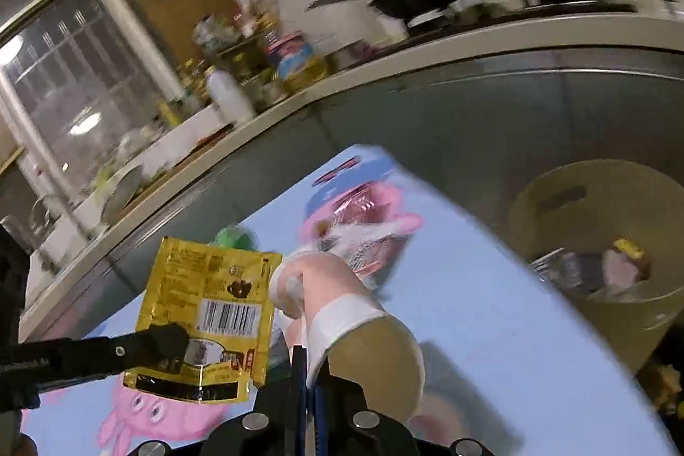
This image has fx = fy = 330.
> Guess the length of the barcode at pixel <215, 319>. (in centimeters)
Around 4 cm
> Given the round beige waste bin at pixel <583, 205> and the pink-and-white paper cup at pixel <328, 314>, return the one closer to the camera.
The pink-and-white paper cup
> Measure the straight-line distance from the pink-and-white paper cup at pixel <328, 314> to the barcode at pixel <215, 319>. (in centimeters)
Around 8 cm
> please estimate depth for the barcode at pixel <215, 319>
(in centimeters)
Around 18 cm
